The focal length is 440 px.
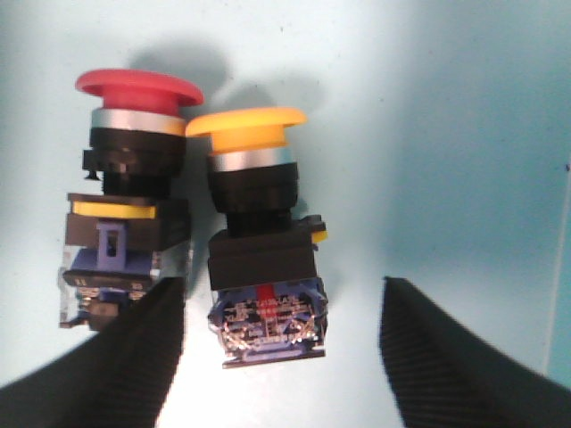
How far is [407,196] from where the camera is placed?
17.8 cm

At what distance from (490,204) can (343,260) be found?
0.205ft

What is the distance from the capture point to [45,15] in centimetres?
17.4

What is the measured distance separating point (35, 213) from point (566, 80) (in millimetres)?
217

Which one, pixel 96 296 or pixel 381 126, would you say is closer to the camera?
pixel 96 296

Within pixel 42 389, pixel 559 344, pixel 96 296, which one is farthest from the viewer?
pixel 559 344

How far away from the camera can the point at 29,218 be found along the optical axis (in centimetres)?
17.8

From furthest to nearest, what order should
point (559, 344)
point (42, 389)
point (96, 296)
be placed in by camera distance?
1. point (559, 344)
2. point (96, 296)
3. point (42, 389)

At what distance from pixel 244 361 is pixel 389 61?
125 mm

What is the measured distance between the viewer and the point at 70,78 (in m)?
0.176

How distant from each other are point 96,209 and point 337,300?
0.099m

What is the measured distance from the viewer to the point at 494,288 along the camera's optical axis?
0.583ft

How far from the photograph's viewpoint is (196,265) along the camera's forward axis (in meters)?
0.175

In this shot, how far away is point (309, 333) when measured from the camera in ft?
0.453

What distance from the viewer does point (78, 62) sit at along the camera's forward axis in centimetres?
17.5

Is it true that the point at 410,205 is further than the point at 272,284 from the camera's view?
Yes

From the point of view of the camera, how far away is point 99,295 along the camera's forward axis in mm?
134

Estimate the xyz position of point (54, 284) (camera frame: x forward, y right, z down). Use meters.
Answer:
(0.178, -0.092, 0.033)

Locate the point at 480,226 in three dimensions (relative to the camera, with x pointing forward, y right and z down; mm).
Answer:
(178, 80, 9)

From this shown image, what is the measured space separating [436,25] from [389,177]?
0.205 ft

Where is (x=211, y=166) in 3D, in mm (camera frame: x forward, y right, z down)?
(142, -23, -12)

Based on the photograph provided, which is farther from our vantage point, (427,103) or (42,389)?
(427,103)
